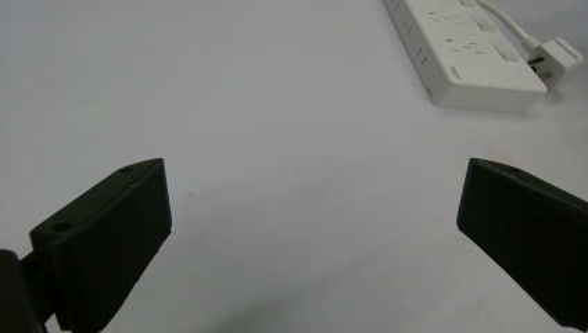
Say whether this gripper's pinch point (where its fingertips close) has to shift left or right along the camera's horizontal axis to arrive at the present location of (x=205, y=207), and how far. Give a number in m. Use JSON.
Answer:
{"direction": "left", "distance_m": 0.055}

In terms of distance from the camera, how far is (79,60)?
0.655 feet

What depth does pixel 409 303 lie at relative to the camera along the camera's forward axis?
0.478 feet

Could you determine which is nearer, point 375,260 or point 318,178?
point 375,260

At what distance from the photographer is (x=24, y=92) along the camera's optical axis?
179 mm

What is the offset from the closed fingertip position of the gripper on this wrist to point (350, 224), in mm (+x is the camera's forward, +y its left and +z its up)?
(51, -21, -24)

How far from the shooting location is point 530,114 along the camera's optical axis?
24.9 cm

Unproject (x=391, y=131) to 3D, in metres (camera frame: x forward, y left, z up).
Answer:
(0.209, -0.068, 0.025)

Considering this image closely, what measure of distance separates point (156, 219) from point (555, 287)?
0.322 feet

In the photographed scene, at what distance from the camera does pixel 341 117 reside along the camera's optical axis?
209 mm

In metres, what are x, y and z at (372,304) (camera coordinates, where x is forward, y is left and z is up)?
(0.143, -0.037, -0.065)

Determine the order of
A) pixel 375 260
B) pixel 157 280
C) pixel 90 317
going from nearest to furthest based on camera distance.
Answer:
pixel 90 317 < pixel 157 280 < pixel 375 260

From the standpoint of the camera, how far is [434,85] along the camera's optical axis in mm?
232

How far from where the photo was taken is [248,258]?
145mm

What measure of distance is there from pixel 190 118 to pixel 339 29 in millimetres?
165

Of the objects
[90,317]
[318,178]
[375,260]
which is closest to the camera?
[90,317]

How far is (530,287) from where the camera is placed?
2.88 inches

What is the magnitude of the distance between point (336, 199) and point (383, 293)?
54 millimetres

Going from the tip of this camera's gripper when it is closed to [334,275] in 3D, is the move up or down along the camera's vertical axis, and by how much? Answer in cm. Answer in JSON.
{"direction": "down", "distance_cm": 4.6}

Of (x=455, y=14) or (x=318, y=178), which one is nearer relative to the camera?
(x=318, y=178)

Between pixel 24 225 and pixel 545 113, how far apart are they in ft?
1.20

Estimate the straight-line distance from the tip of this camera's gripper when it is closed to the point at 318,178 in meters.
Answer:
0.06

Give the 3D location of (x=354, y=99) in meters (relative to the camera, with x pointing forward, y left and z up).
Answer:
(0.222, -0.044, 0.050)

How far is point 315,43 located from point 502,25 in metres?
0.23

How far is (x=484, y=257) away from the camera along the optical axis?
6.50 inches

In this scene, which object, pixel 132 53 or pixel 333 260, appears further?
pixel 132 53

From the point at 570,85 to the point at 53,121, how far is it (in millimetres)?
421
